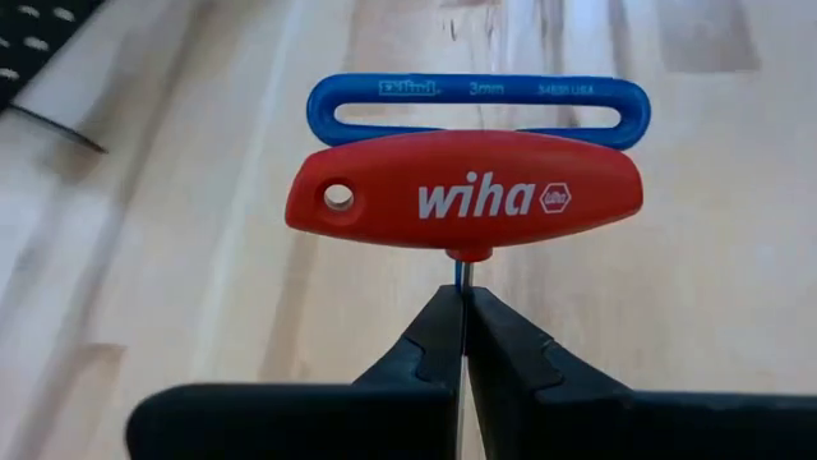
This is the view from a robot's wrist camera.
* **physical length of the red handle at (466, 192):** 7.5 cm
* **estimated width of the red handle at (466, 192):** 2.7 cm
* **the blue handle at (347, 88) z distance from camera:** 9.8 cm
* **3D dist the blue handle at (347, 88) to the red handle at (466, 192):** 4.0 cm
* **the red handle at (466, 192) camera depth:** 8.2 cm
